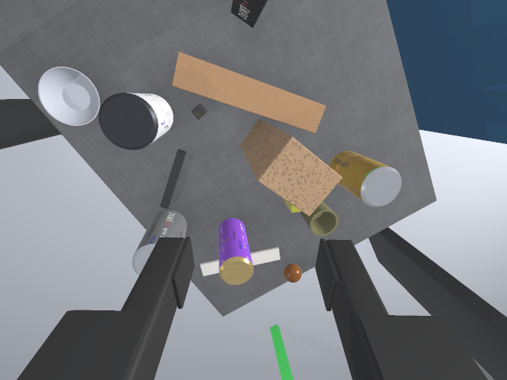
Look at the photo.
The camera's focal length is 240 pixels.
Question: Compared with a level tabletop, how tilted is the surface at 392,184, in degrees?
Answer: 0

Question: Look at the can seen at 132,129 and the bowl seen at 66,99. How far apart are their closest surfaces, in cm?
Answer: 3.7

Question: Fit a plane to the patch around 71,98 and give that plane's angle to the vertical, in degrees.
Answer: 90

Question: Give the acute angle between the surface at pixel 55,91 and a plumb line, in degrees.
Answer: 54

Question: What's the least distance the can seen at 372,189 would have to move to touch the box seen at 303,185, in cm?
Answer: 8.7

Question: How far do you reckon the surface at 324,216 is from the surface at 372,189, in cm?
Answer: 14.8

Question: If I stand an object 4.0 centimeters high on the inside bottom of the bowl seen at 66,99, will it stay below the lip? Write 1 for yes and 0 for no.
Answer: 0

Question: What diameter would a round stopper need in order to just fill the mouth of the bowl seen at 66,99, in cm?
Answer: 7.7

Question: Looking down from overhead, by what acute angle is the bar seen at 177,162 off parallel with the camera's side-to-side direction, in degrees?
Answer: 68

